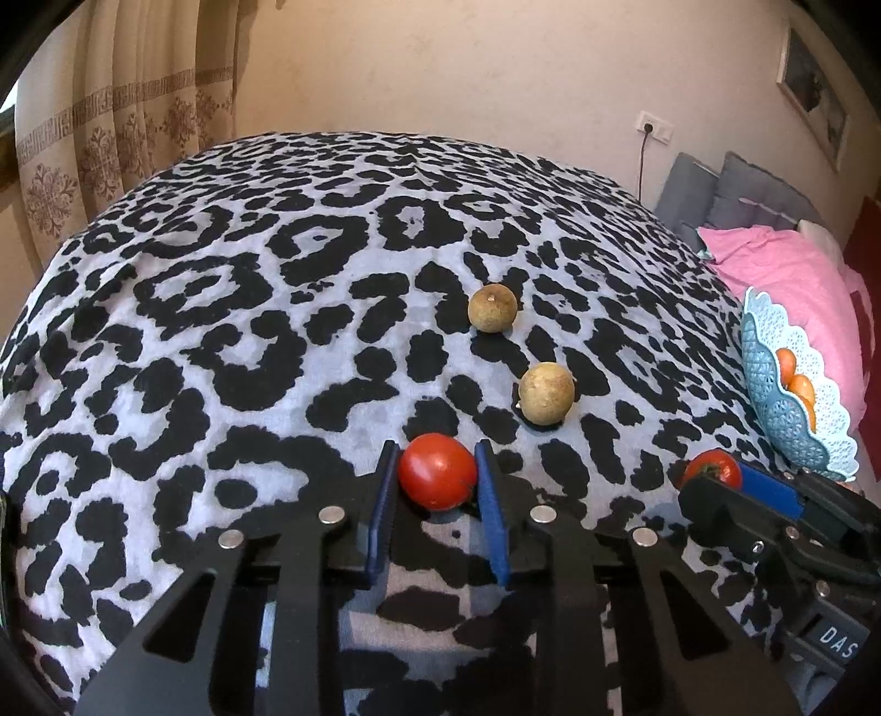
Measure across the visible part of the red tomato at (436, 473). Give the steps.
Actual size ~ 2.6 cm
Edges: (421, 505), (454, 439)
Size in pixels = sqrt((454 - 421)**2 + (505 - 439)**2) = 74 px
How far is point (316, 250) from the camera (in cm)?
20.2
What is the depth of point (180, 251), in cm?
17.9
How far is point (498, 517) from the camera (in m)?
0.080
